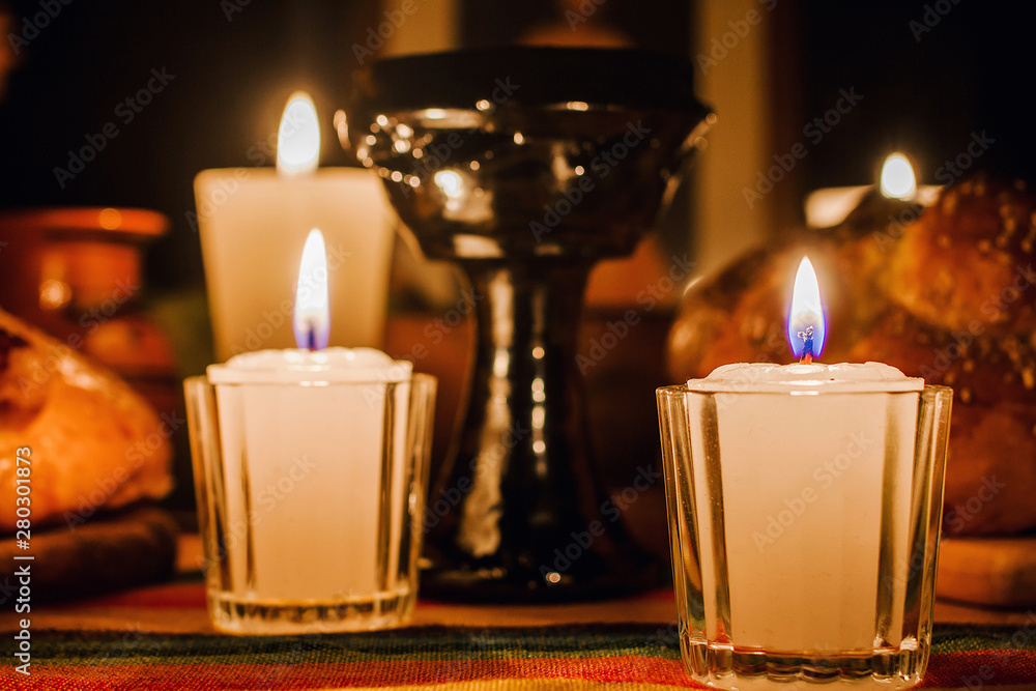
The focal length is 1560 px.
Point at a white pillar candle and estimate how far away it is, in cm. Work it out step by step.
Position in the image: (278, 233)
Endpoints: (278, 347), (307, 96)
Size in pixels = √((307 - 278)² + (347 - 96)²) = 253 px
Real size ≈ 7.8 cm
Depth = focal length × real size / size in pixels = 1560 × 7.8 / 253 = 48.1 cm
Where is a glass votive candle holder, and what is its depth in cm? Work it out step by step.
Position in the image: (311, 499)
Endpoints: (303, 632), (319, 381)
Size in pixels = √((319 - 303)² + (632 - 381)²) = 252 px
Real size ≈ 6.2 cm
Depth = focal length × real size / size in pixels = 1560 × 6.2 / 252 = 38.4 cm
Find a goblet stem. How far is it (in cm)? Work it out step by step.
Position in the image: (528, 453)
Endpoints: (522, 263), (531, 596)
Size in pixels = √((531 - 522)² + (596 - 263)²) = 333 px
Real size ≈ 9.1 cm
Depth = focal length × real size / size in pixels = 1560 × 9.1 / 333 = 42.6 cm
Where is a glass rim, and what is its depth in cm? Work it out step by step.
Position in the image: (802, 391)
Endpoints: (655, 391), (951, 391)
Size in pixels = 951 - 655 = 296 px
Real size ≈ 6.4 cm
Depth = focal length × real size / size in pixels = 1560 × 6.4 / 296 = 33.7 cm
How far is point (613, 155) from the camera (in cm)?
40.9
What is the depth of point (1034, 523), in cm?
42.2
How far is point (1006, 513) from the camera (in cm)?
41.8
